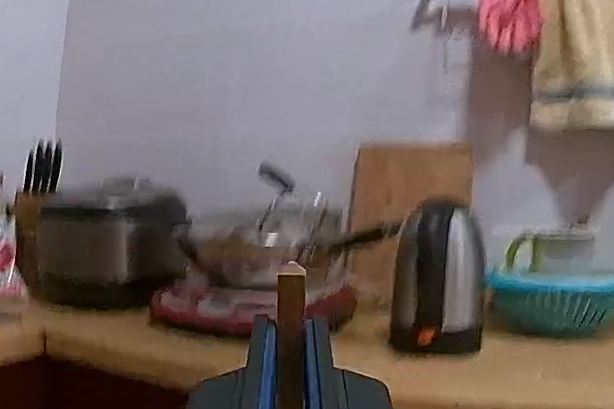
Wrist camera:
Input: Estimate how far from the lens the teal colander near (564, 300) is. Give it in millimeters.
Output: 803 millimeters
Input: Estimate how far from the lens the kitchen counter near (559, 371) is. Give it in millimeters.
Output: 667 millimeters
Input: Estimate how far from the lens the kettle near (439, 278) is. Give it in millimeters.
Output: 752 millimeters
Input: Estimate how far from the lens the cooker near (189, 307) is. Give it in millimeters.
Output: 867 millimeters
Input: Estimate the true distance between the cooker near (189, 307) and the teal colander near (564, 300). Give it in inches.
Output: 23.9 inches
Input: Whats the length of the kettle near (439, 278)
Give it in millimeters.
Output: 226 millimeters
